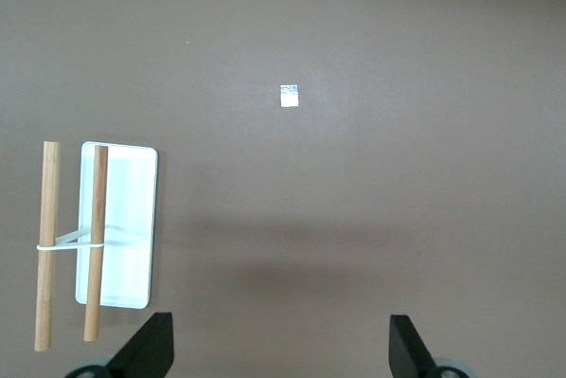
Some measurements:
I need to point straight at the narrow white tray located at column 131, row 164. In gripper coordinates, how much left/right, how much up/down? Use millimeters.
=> 244 left, 57 up
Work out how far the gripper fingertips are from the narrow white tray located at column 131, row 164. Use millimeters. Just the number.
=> 448
